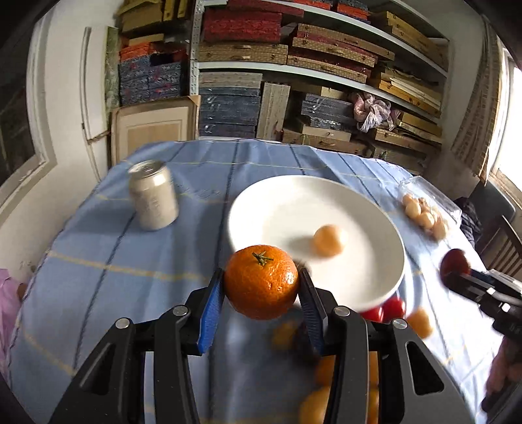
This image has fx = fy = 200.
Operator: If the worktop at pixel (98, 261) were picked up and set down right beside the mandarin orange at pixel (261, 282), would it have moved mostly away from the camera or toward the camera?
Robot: toward the camera
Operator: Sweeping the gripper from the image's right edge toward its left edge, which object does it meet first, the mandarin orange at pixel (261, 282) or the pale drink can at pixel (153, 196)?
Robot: the mandarin orange
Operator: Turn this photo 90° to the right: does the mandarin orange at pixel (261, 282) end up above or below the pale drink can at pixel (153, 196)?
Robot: below
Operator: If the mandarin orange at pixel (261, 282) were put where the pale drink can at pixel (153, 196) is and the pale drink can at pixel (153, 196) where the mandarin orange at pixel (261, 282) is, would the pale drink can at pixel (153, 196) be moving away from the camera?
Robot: no
